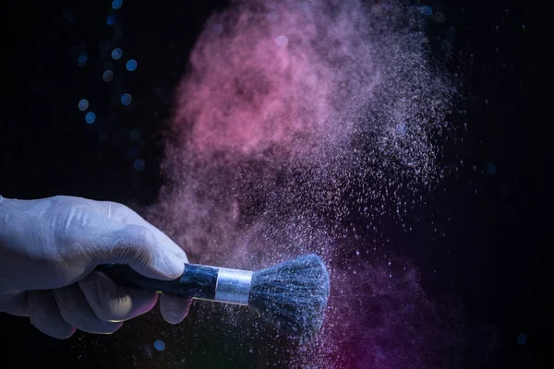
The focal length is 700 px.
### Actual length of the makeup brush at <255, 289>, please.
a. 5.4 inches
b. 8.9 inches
a.

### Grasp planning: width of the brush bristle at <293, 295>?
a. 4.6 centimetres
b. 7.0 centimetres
a.

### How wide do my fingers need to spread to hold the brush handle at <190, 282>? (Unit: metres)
0.019 metres

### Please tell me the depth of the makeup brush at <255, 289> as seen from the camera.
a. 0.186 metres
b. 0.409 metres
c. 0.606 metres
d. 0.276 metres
b.

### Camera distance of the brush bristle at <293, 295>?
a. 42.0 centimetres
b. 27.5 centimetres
a.

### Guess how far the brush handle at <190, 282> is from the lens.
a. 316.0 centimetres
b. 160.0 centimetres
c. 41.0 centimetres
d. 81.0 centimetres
c.

